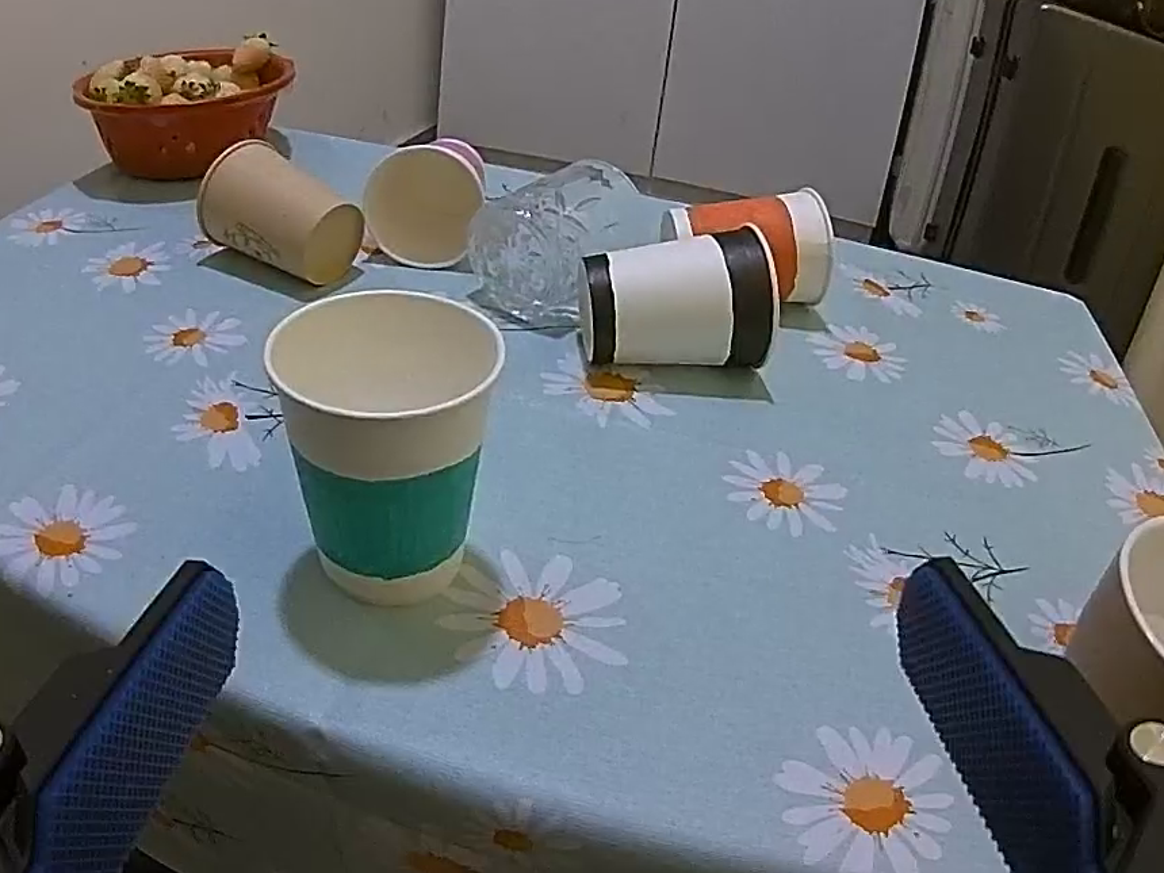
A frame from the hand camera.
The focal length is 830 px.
If you stood in front of the camera facing into its lens, which hand would be on the side of the brown cup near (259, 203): left or right? Return JSON.
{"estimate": "right"}

Suppose a toy car drives from the brown cup straight to the photo's left side. Does it have to cross the middle of the photo? Return JSON.
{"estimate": "no"}

